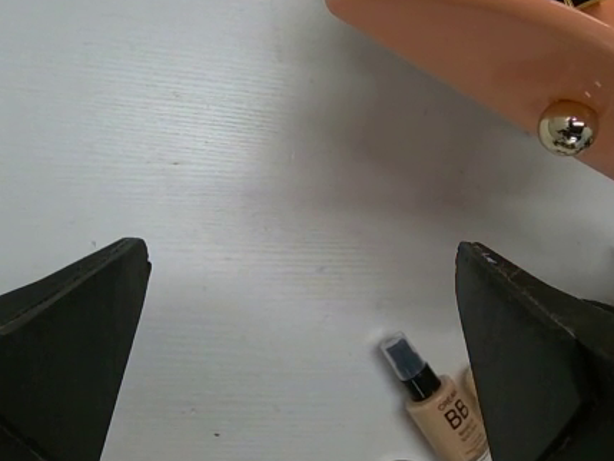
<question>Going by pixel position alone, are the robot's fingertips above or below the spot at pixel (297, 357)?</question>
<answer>Above</answer>
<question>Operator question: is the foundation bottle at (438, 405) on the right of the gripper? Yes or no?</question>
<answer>Yes</answer>
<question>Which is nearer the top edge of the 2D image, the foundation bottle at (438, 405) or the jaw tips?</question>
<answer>The jaw tips</answer>
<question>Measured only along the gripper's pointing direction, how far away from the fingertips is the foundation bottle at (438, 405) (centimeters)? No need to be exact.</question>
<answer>4 centimeters</answer>
